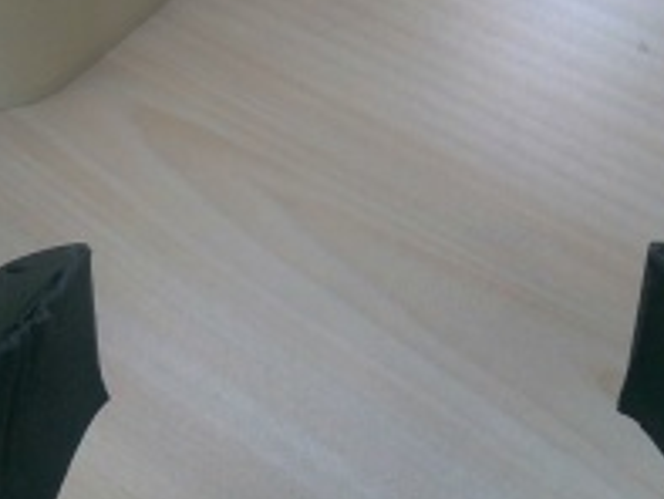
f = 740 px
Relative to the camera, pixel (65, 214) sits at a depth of 19 cm.
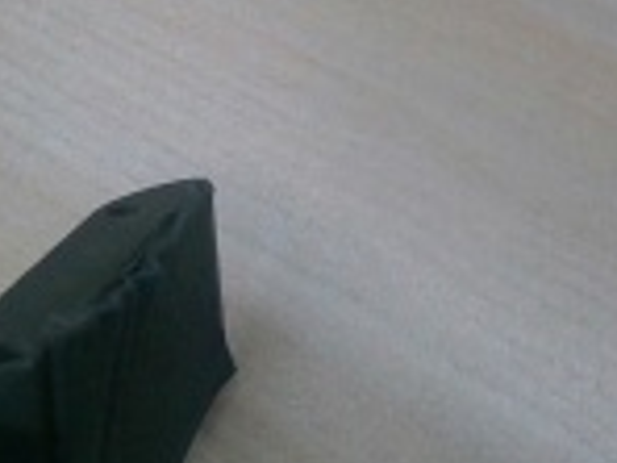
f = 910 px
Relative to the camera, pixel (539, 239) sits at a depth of 11 cm.
